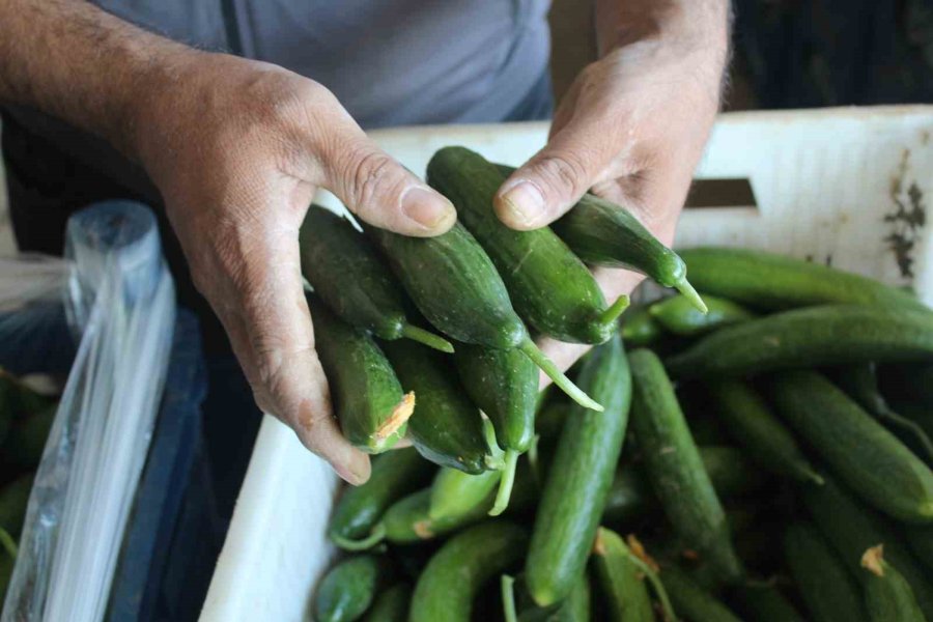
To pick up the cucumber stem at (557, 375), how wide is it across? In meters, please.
Somewhere near 0.004 meters.
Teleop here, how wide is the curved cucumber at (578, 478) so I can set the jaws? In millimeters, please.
29 millimeters, roughly.
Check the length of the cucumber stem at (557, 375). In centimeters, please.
3.8 centimeters, roughly.
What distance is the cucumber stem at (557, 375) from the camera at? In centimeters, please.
Roughly 55.3 centimeters.
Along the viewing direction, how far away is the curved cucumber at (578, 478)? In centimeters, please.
About 72.7 centimeters from the camera.
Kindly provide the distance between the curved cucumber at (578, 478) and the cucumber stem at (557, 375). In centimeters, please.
About 18.4 centimeters apart.
